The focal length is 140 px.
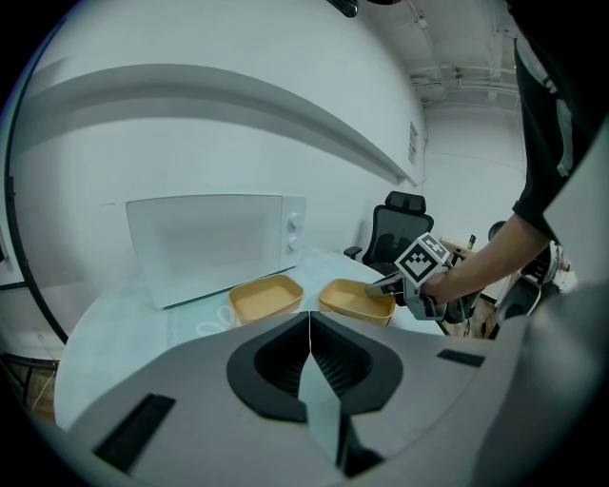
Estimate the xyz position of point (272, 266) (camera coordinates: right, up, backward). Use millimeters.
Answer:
(-101, -75, -437)

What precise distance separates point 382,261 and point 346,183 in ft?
2.43

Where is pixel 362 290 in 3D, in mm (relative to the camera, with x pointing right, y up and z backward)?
(150, -127, -355)

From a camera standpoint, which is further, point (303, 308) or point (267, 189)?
point (267, 189)

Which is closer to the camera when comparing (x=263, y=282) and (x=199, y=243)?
(x=199, y=243)

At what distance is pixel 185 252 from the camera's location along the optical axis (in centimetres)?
25.2

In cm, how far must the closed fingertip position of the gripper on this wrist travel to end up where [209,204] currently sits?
28.7

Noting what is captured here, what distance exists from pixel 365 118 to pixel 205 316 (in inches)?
52.64

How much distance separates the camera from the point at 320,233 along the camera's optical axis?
1.07 meters

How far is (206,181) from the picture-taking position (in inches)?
20.78

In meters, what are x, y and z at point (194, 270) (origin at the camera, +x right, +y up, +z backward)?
(-0.250, -0.064, -0.276)

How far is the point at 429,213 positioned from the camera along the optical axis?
6.630 feet

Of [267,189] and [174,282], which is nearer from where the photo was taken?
[174,282]

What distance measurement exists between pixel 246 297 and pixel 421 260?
391mm

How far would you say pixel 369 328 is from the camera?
7.2 centimetres

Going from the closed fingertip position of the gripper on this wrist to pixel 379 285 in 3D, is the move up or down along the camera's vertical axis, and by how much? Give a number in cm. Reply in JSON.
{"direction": "down", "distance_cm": 4.3}

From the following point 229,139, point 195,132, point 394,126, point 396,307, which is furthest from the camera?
point 394,126

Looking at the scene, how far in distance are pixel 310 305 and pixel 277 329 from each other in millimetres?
302

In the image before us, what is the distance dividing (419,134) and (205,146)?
2759mm

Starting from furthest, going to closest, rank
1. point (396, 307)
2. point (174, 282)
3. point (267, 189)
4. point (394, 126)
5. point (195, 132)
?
point (394, 126), point (267, 189), point (195, 132), point (396, 307), point (174, 282)

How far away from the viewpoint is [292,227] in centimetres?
44.2

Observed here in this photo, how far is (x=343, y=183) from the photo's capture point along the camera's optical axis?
3.464 feet

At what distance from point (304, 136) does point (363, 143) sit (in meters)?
0.51

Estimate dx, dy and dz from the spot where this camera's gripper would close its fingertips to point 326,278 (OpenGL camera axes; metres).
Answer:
(0.067, -0.070, -0.374)

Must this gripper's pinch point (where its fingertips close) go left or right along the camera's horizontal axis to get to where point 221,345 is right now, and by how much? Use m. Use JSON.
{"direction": "left", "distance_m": 0.049}

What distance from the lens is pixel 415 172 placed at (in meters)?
1.73

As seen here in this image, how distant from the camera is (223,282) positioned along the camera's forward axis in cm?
33.6
